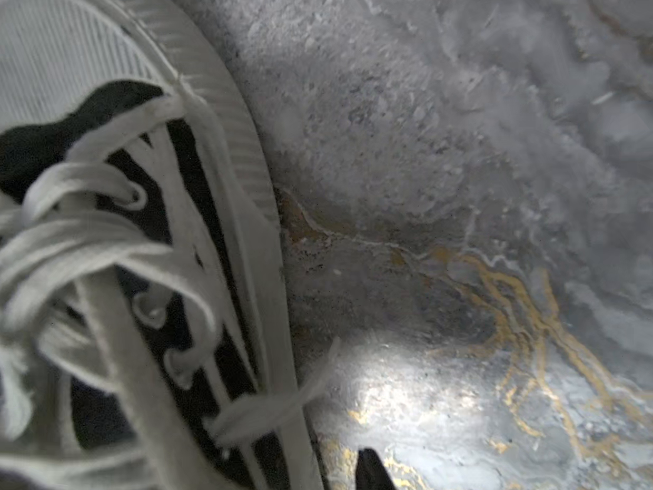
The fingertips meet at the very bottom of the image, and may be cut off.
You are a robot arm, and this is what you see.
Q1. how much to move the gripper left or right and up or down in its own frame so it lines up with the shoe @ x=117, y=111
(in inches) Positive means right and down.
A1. [-2.4, -3.2]

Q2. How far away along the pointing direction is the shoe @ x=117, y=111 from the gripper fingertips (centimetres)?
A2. 4.9

